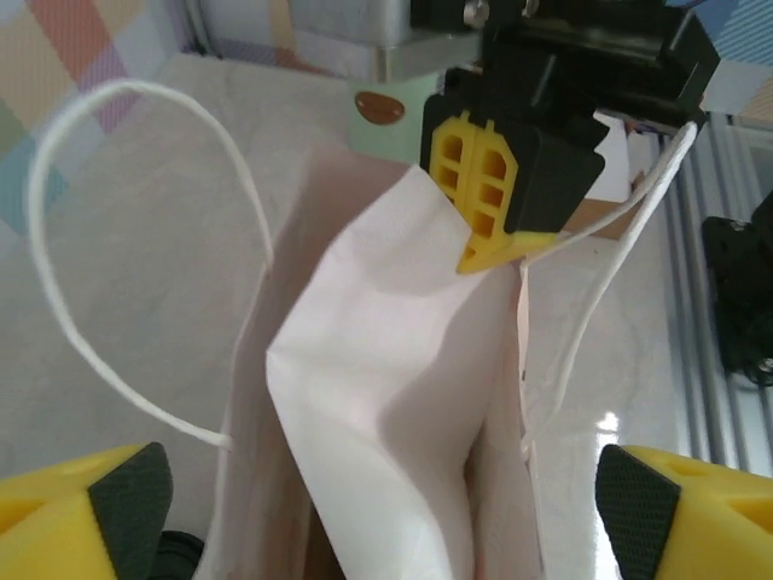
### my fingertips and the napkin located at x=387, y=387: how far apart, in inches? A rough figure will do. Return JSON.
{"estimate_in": 5}

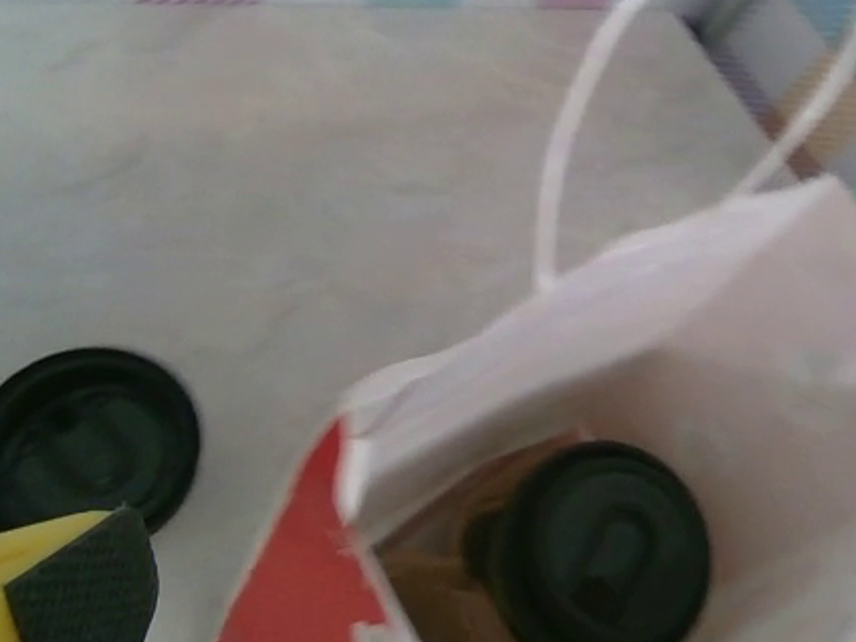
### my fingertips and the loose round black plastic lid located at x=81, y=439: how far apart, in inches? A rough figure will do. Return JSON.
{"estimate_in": 13}

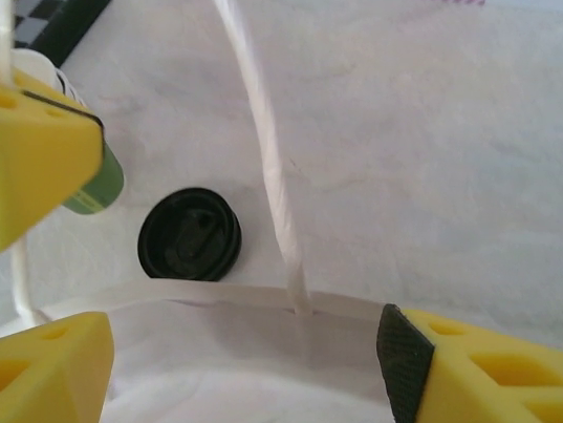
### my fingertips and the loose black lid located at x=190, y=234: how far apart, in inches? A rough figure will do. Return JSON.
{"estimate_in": 11}

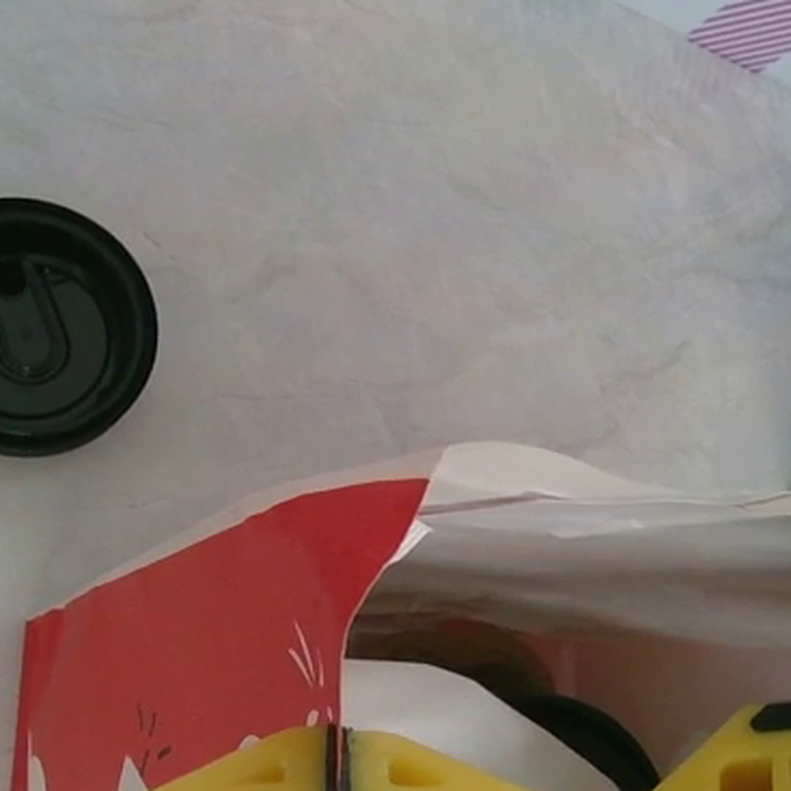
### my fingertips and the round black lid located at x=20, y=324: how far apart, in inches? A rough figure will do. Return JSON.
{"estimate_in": 10}

